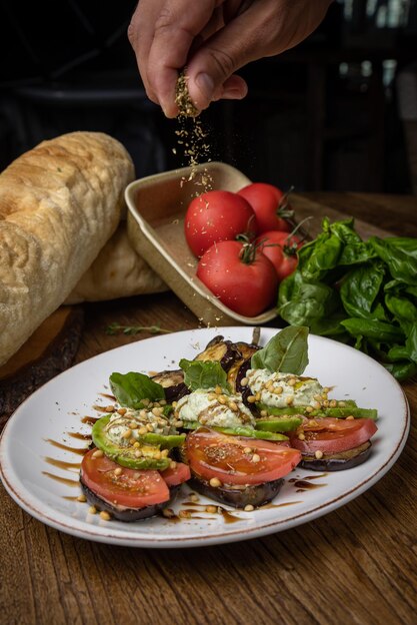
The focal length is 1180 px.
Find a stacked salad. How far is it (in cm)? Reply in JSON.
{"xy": [220, 428], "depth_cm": 77.5}
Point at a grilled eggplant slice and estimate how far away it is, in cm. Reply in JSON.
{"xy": [124, 510], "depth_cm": 71.5}
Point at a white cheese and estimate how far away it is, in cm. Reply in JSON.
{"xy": [214, 409], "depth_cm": 78.6}
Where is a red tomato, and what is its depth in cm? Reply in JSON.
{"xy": [238, 457], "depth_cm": 74.9}
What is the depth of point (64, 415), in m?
0.861
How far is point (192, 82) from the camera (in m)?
0.883
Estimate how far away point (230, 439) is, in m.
0.764
